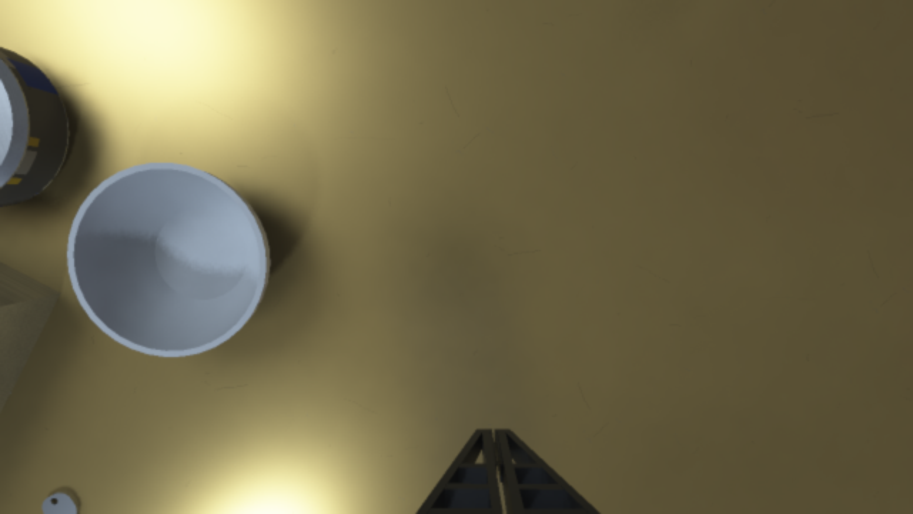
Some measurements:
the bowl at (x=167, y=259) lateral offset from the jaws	17 cm left.
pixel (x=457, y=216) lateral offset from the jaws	1 cm left.
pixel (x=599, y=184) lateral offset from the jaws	7 cm right.
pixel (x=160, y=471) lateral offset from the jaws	18 cm left.
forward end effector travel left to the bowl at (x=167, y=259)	14 cm.
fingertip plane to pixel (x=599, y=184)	15 cm.
